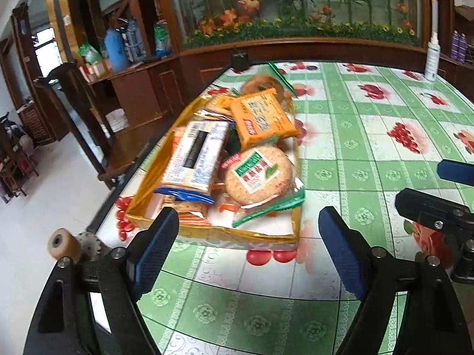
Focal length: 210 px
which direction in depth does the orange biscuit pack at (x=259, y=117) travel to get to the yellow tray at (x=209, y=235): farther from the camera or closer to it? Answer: closer
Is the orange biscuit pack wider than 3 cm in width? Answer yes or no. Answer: yes
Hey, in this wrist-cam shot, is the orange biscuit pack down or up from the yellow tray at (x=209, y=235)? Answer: up
